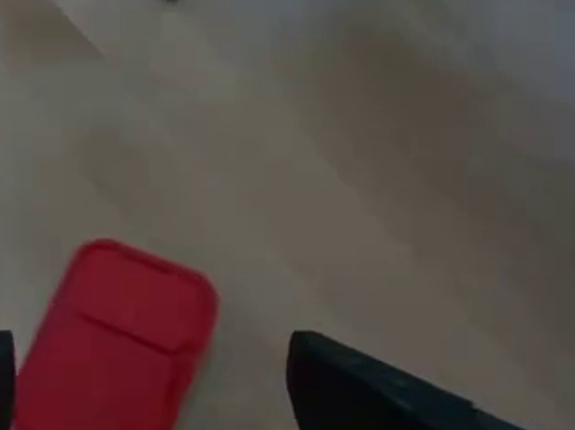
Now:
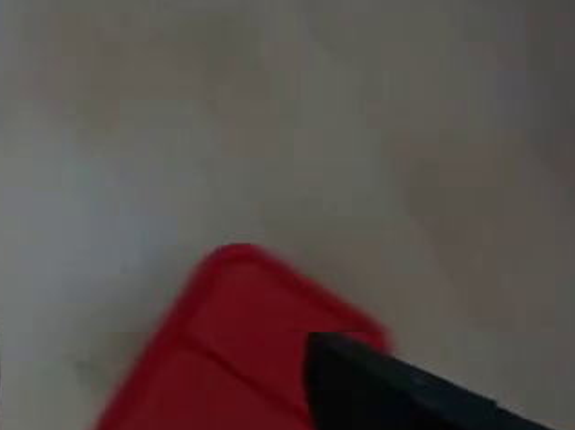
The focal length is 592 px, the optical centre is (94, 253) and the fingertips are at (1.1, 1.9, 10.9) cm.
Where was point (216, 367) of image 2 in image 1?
[91, 324]
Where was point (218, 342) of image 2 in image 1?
[90, 305]
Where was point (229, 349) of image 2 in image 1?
[98, 309]
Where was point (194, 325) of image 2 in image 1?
[72, 297]
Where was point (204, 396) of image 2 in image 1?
[85, 347]
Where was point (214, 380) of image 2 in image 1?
[91, 333]
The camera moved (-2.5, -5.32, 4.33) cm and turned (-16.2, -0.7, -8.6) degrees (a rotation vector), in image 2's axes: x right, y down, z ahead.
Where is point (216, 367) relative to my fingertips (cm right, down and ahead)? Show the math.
Match in image 1: (91, 324)
Lens distortion: small
Without the rotation = (91, 324) rotated by (16.2, 0.7, 8.6) degrees = (100, 155)
Shift in y = 155 - 367 = -212 px
Pixels from centre = 155 - 253 = -98 px
Depth = (focal length * move down - pixels from centre * move ahead) / shift = (592 * (-5.32) - (-98) * 4.33) / (-212) = (-3149.44 - (-424.34)) / (-212) = -2725.1 / (-212) = 12.9 cm
Right of the camera = (x - centre x) * depth / focal length = (216 - 94) * 12.9 / 592 = 2.7 cm
Down from the camera = (y - centre y) * depth / focal length = (367 - 253) * 12.9 / 592 = 2.5 cm
Offset = (right, down, depth) - fingertips = (2.7, 2.5, 12.9) - (1.1, 1.9, 10.9) = (1.6, 0.6, 2.0) cm
Between the fingers? no
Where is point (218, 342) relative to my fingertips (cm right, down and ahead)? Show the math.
Match in image 1: (90, 305)
Lens distortion: small
Without the rotation = (90, 305) rotated by (16.2, 0.7, 8.6) degrees = (102, 136)
Shift in y = 136 - 342 = -206 px
Pixels from centre = 136 - 253 = -117 px
Depth = (focal length * move down - pixels from centre * move ahead) / shift = (592 * (-5.32) - (-117) * 4.33) / (-206) = (-3149.44 - (-506.61)) / (-206) = -2642.83 / (-206) = 12.8 cm
Right of the camera = (x - centre x) * depth / focal length = (218 - 94) * 12.8 / 592 = 2.7 cm
Down from the camera = (y - centre y) * depth / focal length = (342 - 253) * 12.8 / 592 = 1.9 cm
Offset = (right, down, depth) - fingertips = (2.7, 1.9, 12.8) - (1.1, 1.9, 10.9) = (1.6, 0.0, 1.9) cm
Between the fingers? no
